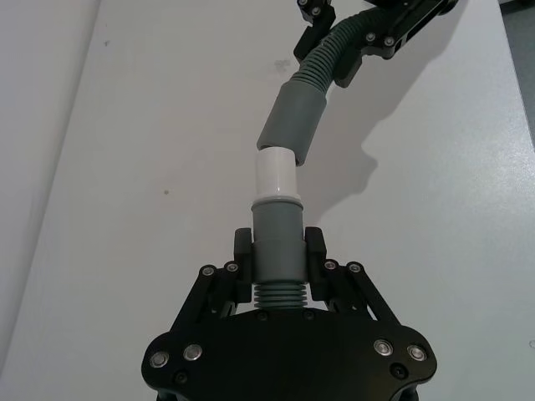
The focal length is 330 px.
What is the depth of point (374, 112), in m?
0.271
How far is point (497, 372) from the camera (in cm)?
19.1
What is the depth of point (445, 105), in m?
0.259
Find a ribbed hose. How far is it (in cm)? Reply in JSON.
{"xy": [272, 296], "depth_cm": 13.5}
